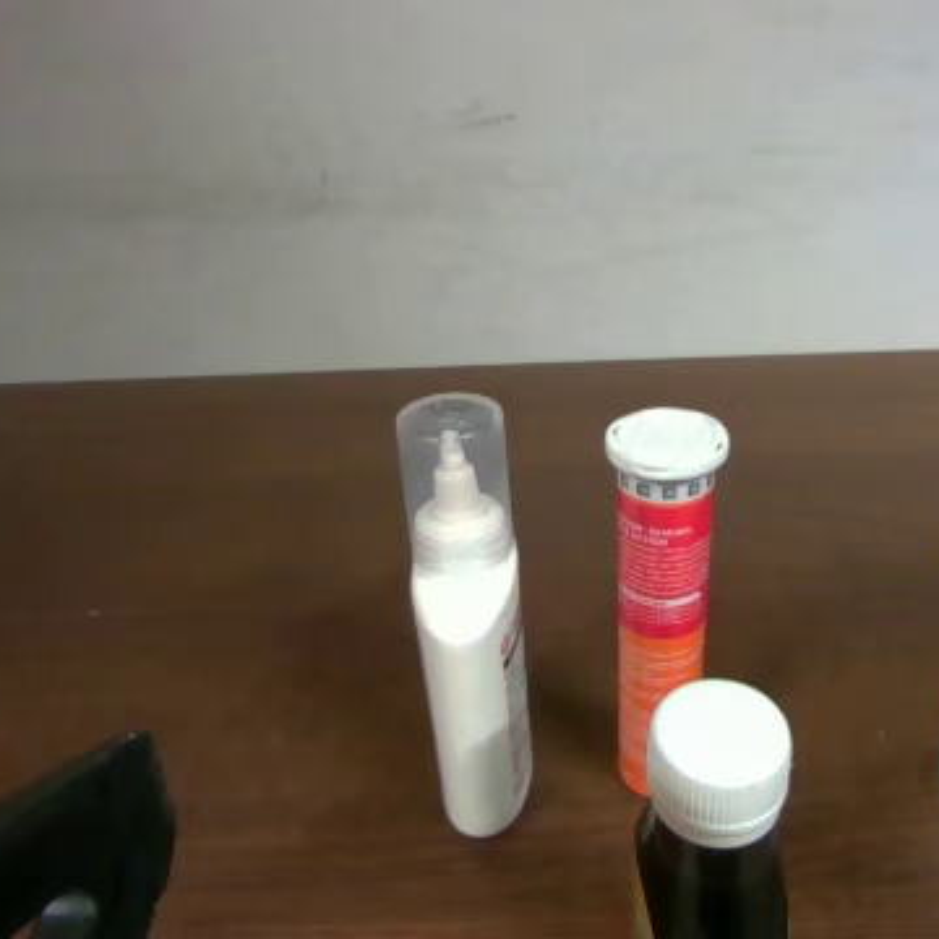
Query: How much approach distance remains between the fingertips and the white bottle seen at column 465, row 575? Use a full sentence.
Result: The approach-axis offset between the TCP and the white bottle seen at column 465, row 575 is 13.4 centimeters.
Query: Gripper pointing at the white bottle seen at column 465, row 575 with under 4 centimeters of offset from its axis?
Result: No.
Query: What is the Euclidean distance from the gripper fingertips to the dark bottle seen at column 721, row 742? Use a full sentence.
Result: The straight-line distance between the gripper tips and the dark bottle seen at column 721, row 742 is 8.8 centimeters.
